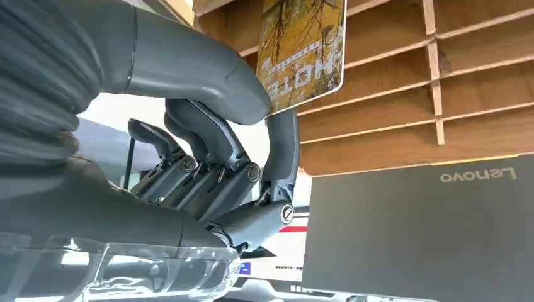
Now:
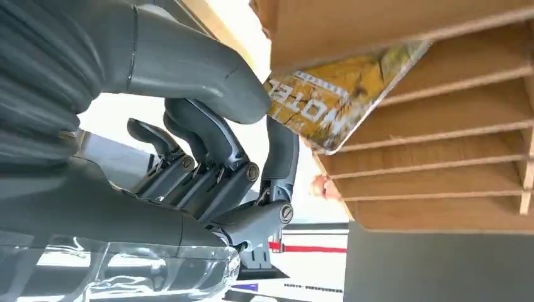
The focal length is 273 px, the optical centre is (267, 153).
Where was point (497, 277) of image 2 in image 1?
[439, 220]
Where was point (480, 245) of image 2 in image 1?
[426, 193]
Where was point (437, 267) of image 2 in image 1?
[388, 216]
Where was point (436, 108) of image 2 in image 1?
[351, 40]
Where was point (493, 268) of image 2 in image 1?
[436, 212]
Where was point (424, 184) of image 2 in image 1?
[354, 122]
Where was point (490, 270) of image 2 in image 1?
[433, 215]
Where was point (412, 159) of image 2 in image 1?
[337, 96]
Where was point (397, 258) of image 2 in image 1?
[353, 212]
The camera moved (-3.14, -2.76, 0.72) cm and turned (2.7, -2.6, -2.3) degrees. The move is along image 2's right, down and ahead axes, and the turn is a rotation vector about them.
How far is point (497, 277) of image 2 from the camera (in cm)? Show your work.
Match in image 1: (439, 220)
Lens distortion: small
Corrected for the turn = (439, 220) rotated by (-2.7, 2.6, 2.3) degrees = (456, 244)
Shift in x = 456 - 497 = -41 px
Pixels from centre = 456 - 267 = 189 px
Depth = (focal length × move right - pixels from centre × move ahead) / shift = (273 × (-3.14) - 189 × 0.72) / (-41) = (-857.22 - 136.08) / (-41) = -993.3 / (-41) = 24.2 cm
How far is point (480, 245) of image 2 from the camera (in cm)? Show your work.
Match in image 1: (426, 193)
Lens distortion: small
Corrected for the turn = (426, 193) rotated by (-2.7, 2.6, 2.3) degrees = (442, 214)
Shift in x = 442 - 480 = -38 px
Pixels from centre = 442 - 267 = 175 px
Depth = (focal length × move right - pixels from centre × move ahead) / shift = (273 × (-3.14) - 175 × 0.72) / (-38) = (-857.22 - 126) / (-38) = -983.22 / (-38) = 25.9 cm
